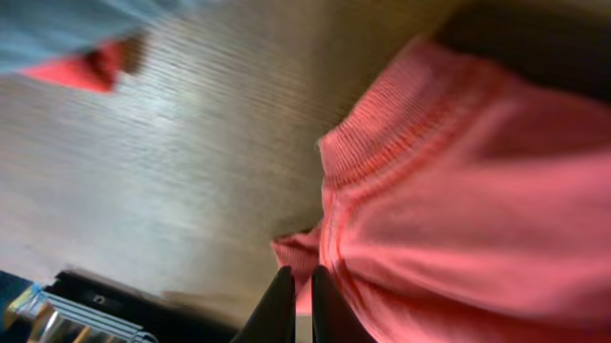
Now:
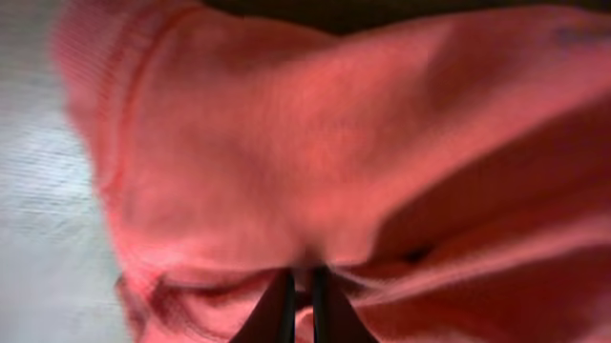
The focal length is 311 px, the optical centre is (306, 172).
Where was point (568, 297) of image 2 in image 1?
out of view
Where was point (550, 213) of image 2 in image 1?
out of view
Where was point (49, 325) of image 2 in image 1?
[205, 252]
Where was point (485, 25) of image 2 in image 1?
out of view
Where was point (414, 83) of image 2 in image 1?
out of view
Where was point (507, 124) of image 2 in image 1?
out of view
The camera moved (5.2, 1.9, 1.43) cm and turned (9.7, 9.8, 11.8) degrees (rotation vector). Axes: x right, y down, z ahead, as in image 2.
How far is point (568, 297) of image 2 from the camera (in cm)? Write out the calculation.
Same point in image 1: out of view, so can't triangulate
Depth by eye: about 11.3 cm
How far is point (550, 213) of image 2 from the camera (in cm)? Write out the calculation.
Same point in image 1: out of view, so can't triangulate
Depth by eye: about 10.6 cm
